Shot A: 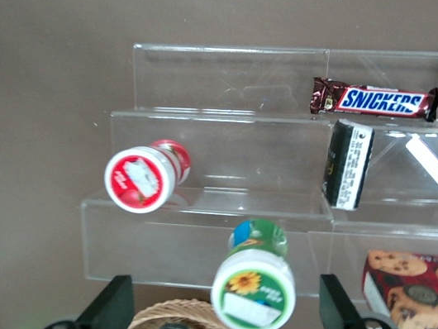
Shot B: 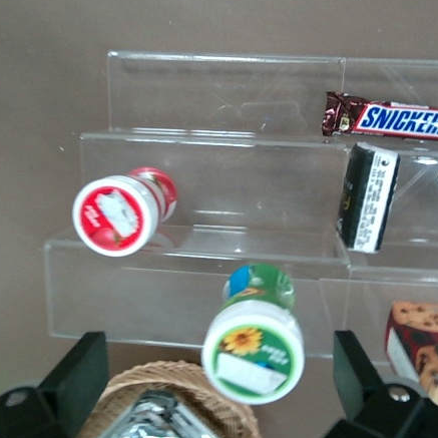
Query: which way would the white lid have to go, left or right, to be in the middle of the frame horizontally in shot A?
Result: Right
